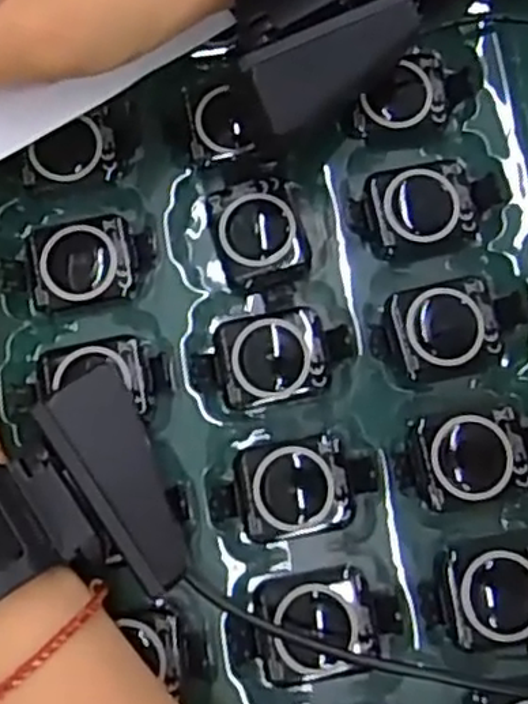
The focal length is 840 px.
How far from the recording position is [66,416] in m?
0.26

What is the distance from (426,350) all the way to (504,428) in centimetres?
3.8

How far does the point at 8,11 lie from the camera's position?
229 millimetres

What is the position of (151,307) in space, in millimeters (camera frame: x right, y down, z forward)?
(-40, -16, 297)

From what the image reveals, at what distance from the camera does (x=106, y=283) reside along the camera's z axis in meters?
0.31

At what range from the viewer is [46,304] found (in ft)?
1.00

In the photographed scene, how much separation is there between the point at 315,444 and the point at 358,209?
0.286 ft

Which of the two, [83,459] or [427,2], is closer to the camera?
[83,459]

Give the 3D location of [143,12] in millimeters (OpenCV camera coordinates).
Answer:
(-37, -103, 246)

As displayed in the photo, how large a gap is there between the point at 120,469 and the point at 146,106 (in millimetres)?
140

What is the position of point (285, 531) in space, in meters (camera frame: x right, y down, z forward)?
(0.007, 0.061, 0.292)

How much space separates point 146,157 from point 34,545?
0.15 m

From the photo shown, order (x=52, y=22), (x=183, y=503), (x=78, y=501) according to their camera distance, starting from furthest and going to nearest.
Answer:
(x=183, y=503) → (x=78, y=501) → (x=52, y=22)

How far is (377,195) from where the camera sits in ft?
1.01

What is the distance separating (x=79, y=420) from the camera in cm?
26.4

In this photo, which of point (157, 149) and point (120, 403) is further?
point (157, 149)

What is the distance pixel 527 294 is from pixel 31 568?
18.5 centimetres

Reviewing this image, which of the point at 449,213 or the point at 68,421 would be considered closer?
the point at 68,421

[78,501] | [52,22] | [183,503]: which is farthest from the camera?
[183,503]

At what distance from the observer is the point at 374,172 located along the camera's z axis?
0.31 metres

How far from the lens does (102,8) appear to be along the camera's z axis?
237mm

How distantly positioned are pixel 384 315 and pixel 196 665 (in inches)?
5.28

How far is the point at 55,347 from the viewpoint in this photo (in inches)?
12.19
